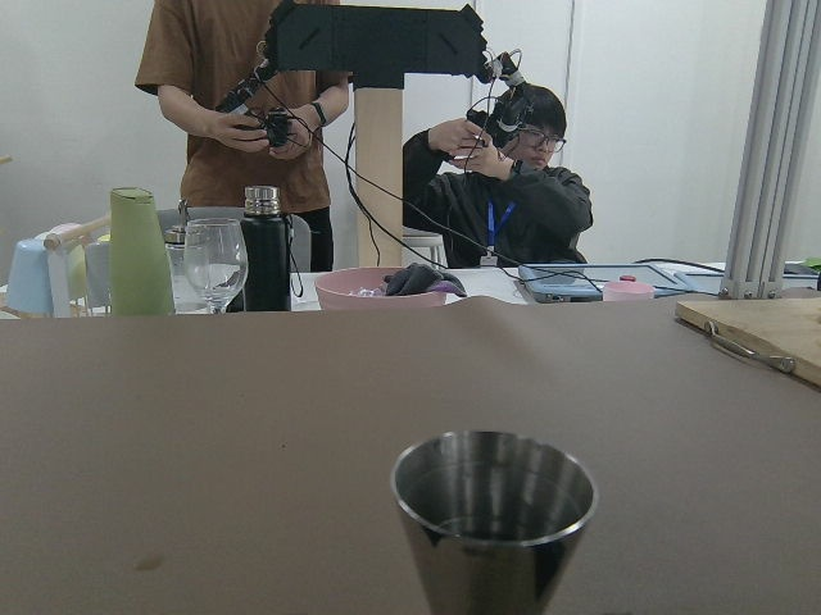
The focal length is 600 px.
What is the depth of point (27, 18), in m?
2.15
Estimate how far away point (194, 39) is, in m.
1.47
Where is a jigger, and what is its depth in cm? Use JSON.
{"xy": [497, 506], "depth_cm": 15.9}
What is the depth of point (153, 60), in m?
1.45
